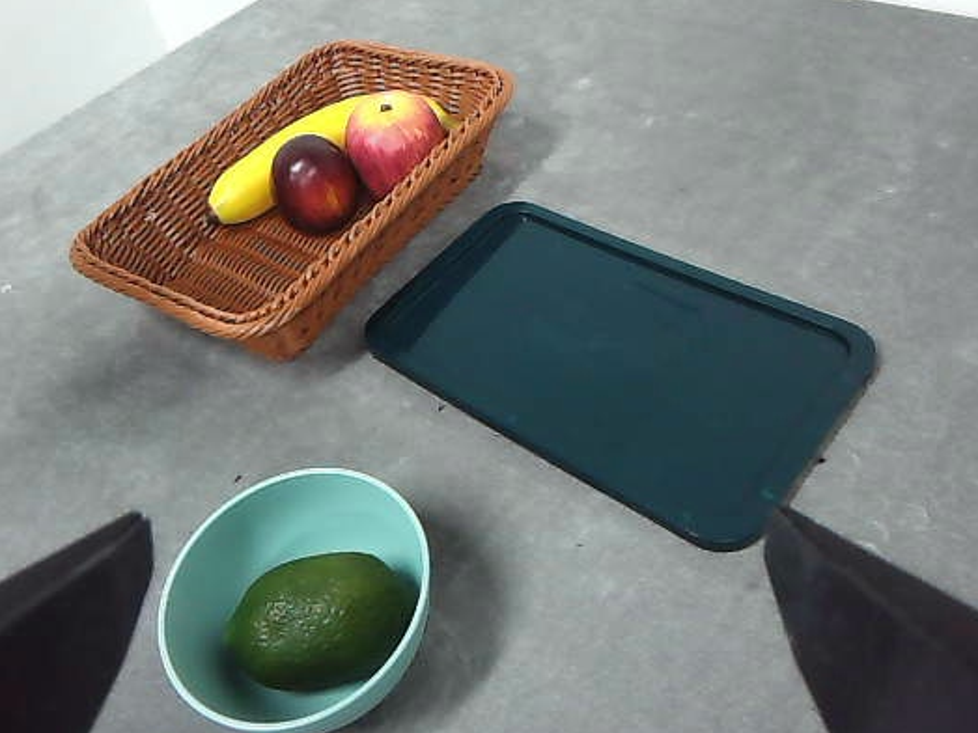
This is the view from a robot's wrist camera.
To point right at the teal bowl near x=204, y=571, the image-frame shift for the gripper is down.
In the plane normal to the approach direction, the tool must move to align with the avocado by 5.8 cm left and 16.7 cm down.
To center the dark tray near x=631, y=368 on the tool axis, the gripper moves 9.8 cm right and 11.9 cm down.
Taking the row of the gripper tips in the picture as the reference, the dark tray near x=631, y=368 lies above it.
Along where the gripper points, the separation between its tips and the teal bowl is 21.5 cm.
